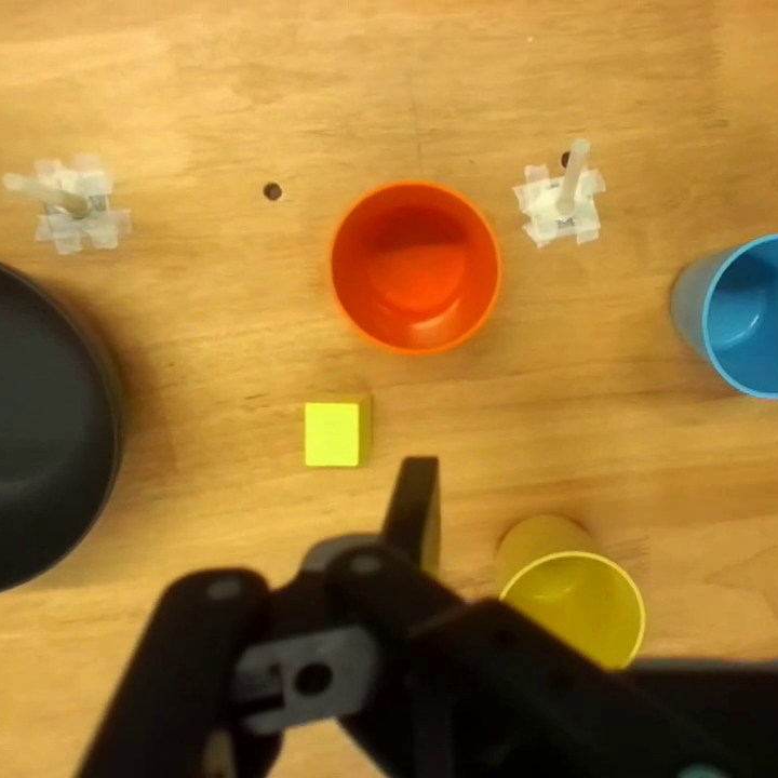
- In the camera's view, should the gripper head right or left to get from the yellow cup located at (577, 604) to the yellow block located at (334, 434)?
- Left.
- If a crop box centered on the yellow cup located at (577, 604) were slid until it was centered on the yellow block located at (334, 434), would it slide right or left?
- Left.
